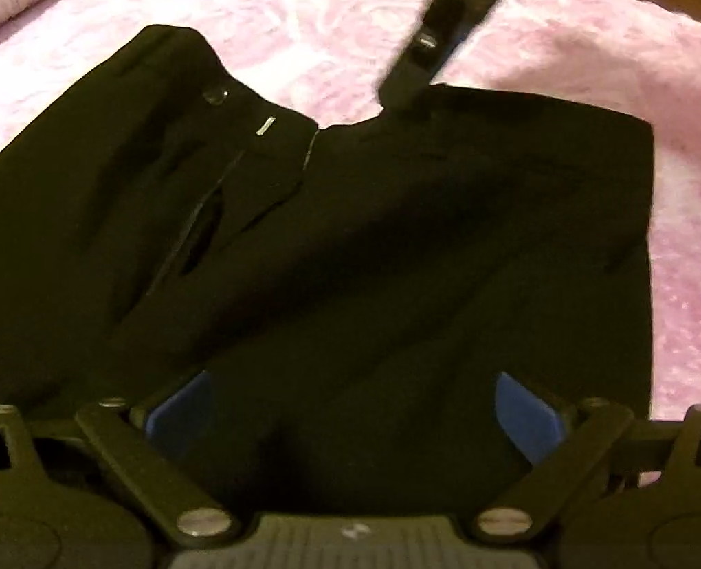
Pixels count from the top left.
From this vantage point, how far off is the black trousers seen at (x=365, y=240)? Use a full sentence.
From the viewpoint of this photo, the black trousers seen at (x=365, y=240) are 22.1 cm away.

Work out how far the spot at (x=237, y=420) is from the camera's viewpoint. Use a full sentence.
The picture puts the spot at (x=237, y=420) at a depth of 18.5 cm.

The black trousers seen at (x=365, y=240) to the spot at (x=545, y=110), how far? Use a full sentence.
The straight-line distance between the black trousers seen at (x=365, y=240) and the spot at (x=545, y=110) is 12.8 cm.

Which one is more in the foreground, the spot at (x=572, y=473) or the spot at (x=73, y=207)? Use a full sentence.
Between the spot at (x=73, y=207) and the spot at (x=572, y=473), the nearer to the camera turns out to be the spot at (x=572, y=473).

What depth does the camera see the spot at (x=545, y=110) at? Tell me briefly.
The scene depth at the spot at (x=545, y=110) is 25.3 cm.

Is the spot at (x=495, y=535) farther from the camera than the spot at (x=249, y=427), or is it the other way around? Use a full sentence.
Depth comparison of the spot at (x=495, y=535) and the spot at (x=249, y=427): the farther is the spot at (x=249, y=427).

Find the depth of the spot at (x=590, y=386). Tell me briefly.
The spot at (x=590, y=386) is at a depth of 18.9 cm.

